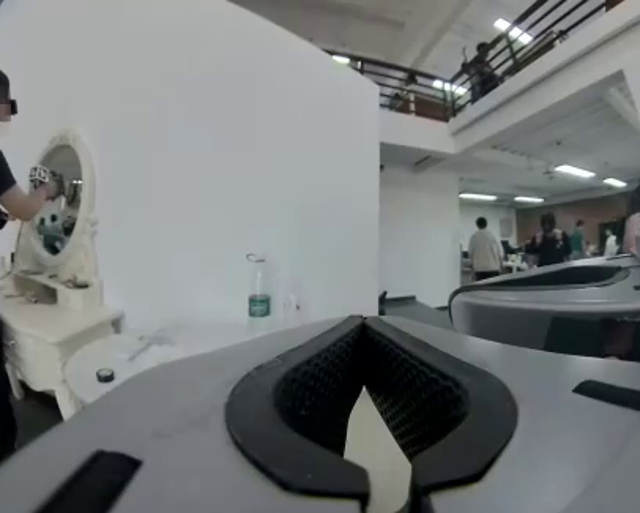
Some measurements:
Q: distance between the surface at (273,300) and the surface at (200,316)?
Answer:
about 0.315 m
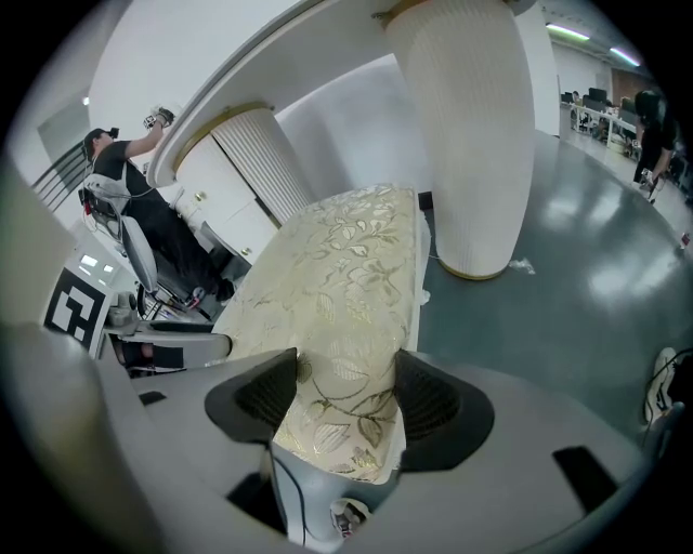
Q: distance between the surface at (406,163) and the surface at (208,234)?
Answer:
about 1.960 m
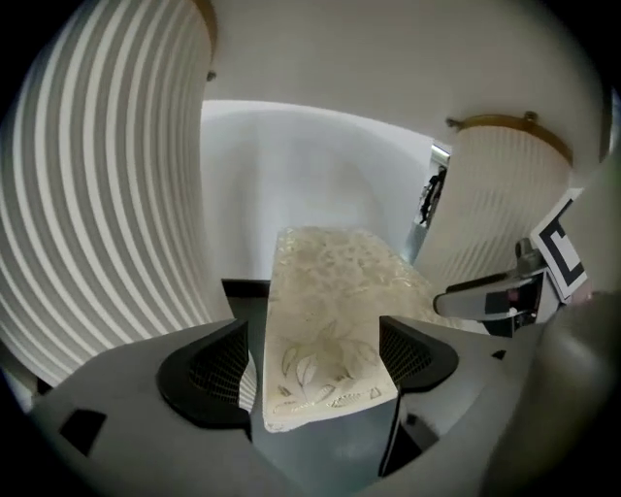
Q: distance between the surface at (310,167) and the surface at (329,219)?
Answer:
about 0.193 m
